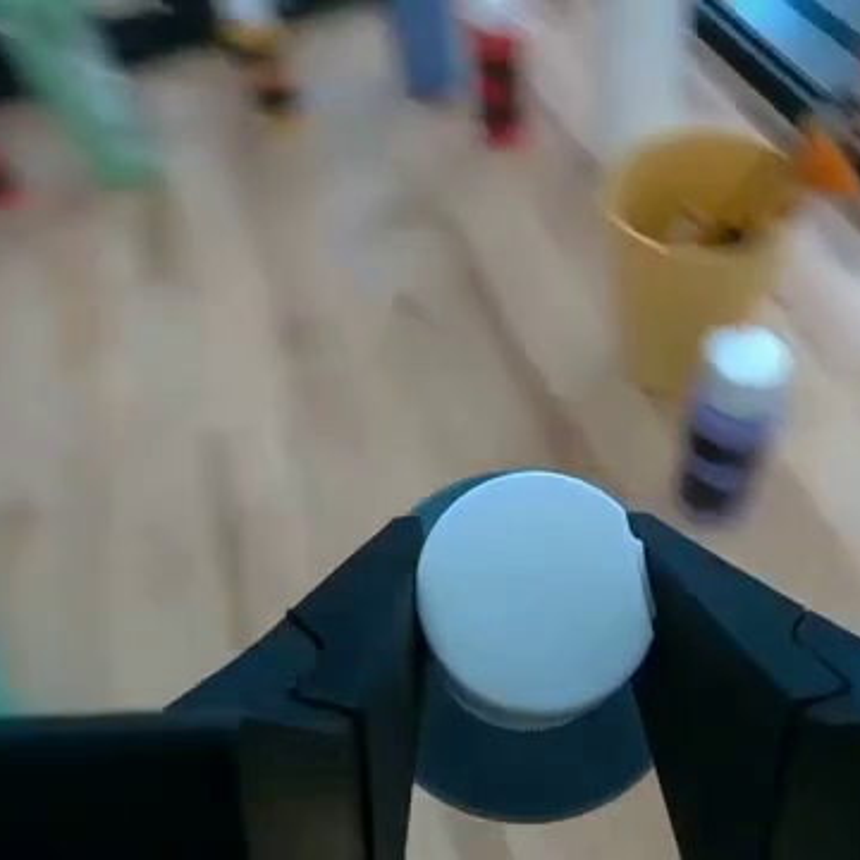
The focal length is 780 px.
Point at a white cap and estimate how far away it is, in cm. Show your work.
Pixel: (529, 574)
Edge pixels: (480, 485), (591, 707)
Size in pixels = √((591 - 480)² + (707 - 485)²) = 248 px
Actual size ≈ 2.7 cm
Depth = focal length × actual size / size in pixels = 780 × 2.7 / 248 = 8.5 cm
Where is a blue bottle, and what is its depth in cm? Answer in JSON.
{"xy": [428, 34], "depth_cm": 53.3}
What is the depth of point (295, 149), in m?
0.554
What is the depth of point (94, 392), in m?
0.437
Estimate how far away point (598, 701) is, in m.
0.081
